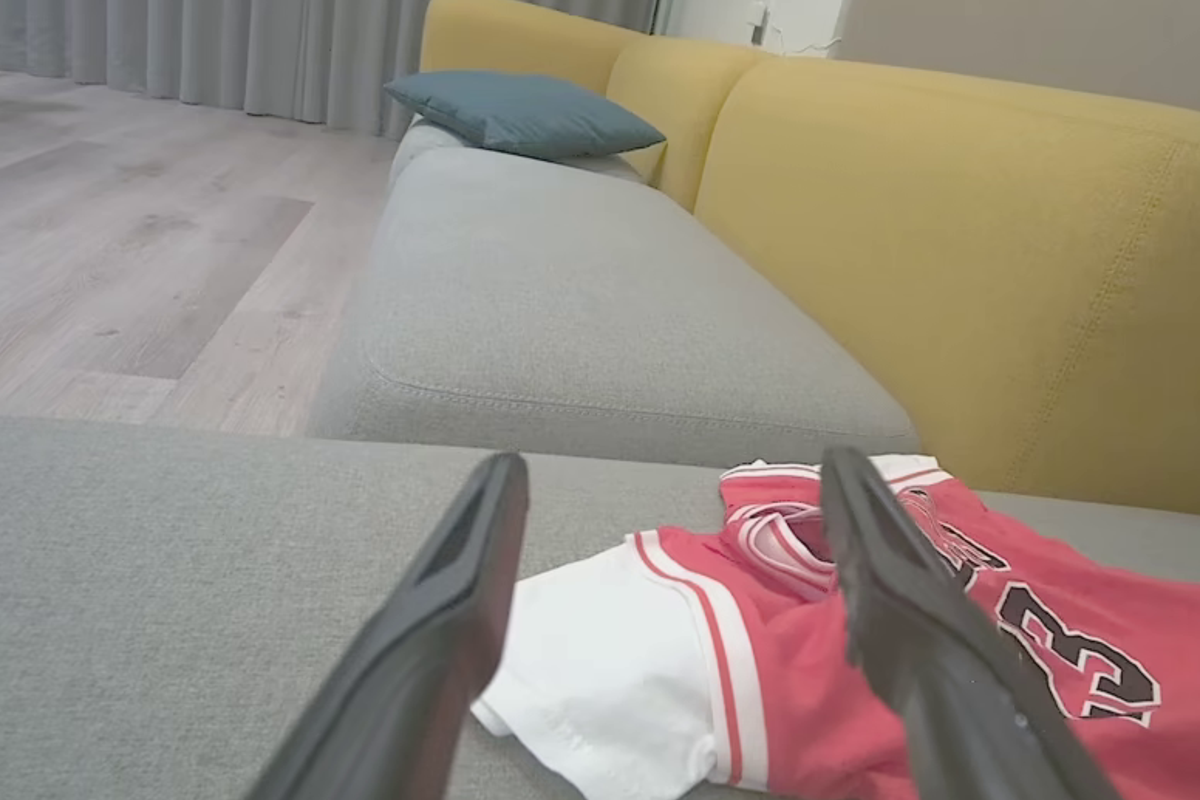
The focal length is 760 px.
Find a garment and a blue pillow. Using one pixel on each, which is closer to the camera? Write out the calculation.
Garment: pixel (678, 681), depth: about 25.9 cm
Blue pillow: pixel (520, 113), depth: about 158.9 cm
Depths: 25.9 < 158.9
Answer: garment
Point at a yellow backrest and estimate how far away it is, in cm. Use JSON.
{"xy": [1063, 252], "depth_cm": 66.9}
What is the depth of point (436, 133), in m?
1.664
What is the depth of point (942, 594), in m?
0.077
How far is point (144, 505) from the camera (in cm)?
33.3
